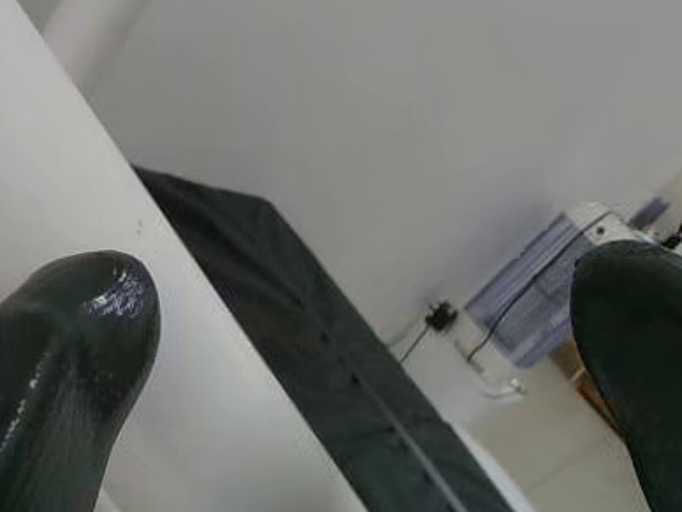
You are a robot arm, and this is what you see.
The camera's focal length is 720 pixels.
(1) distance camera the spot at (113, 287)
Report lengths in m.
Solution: 0.089 meters
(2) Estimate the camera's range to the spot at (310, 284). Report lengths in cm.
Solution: 74.0 centimeters
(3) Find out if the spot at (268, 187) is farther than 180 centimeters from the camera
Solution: No
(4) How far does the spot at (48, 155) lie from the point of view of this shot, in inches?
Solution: 4.4 inches
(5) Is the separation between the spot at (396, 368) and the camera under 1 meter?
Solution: Yes
